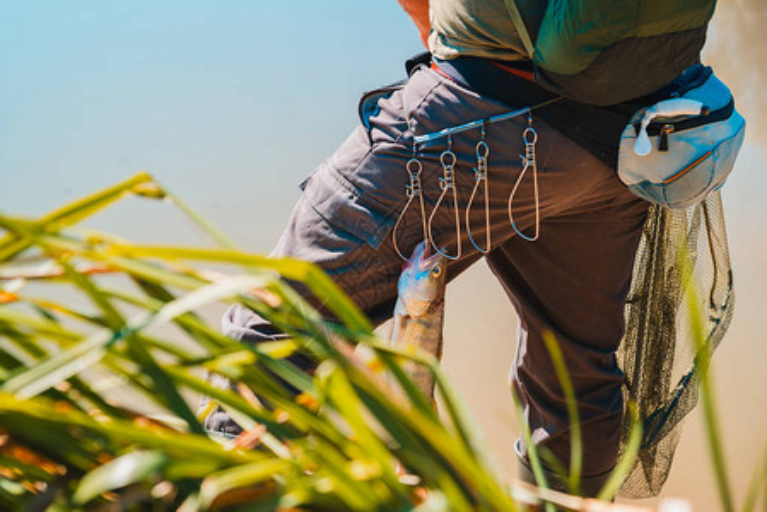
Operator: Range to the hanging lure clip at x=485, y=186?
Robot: 2.11 meters
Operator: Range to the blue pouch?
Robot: 2.06 meters
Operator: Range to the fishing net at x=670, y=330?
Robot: 2.58 meters
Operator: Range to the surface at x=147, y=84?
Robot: 3.19 meters
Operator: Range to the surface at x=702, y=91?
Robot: 2.08 meters
